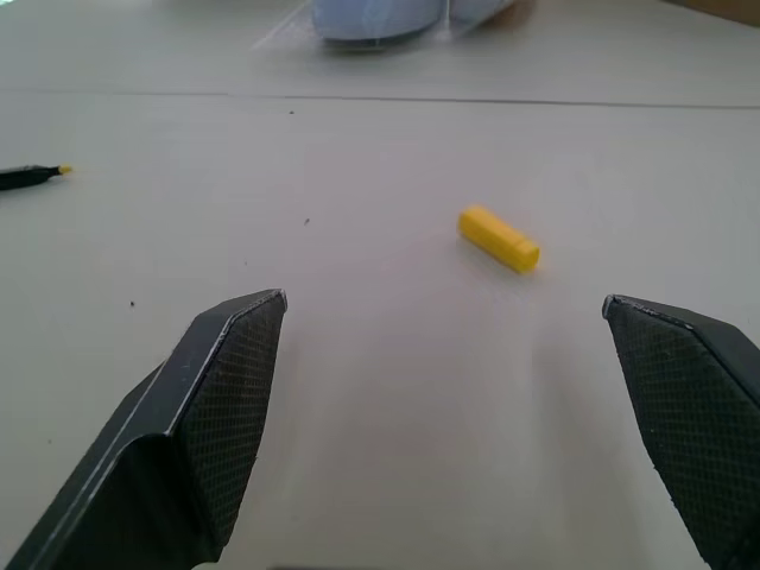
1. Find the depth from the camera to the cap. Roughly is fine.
~0.17 metres
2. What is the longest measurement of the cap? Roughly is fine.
~0.04 metres
